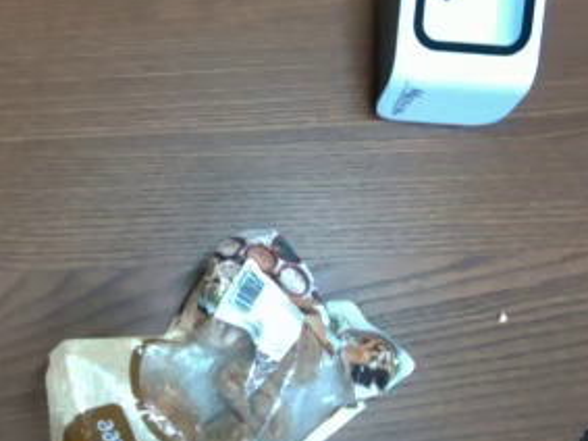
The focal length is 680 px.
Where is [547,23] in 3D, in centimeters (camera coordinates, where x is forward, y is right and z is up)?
(51.7, 18.0, 14.1)

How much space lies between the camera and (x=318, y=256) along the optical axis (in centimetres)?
44.8

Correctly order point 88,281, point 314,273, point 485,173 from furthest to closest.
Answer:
point 485,173 → point 314,273 → point 88,281

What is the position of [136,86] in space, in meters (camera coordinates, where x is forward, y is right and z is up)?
(0.454, -0.109, 0.092)

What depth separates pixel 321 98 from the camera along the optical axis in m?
0.474

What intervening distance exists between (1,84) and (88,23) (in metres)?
0.074

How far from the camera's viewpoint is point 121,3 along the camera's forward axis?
46.6 centimetres

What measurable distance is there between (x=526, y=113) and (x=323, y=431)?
10.31 inches

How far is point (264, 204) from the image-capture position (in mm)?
450

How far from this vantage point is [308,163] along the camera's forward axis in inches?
18.18

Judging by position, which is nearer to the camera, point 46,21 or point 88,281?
point 88,281

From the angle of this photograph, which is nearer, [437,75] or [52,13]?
[437,75]

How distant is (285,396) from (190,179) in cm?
15.2

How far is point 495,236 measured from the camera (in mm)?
472

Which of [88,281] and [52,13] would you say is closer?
[88,281]

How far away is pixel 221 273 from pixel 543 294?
218 mm

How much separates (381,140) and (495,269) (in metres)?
0.114

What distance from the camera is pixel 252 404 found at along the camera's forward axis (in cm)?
39.6

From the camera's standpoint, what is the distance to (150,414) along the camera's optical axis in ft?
1.197

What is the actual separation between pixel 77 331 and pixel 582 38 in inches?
16.14

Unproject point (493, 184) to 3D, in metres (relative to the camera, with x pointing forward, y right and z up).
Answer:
(0.481, 0.133, 0.024)

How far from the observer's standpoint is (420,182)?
18.59 inches

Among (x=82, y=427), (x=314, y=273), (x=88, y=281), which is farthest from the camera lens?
(x=314, y=273)
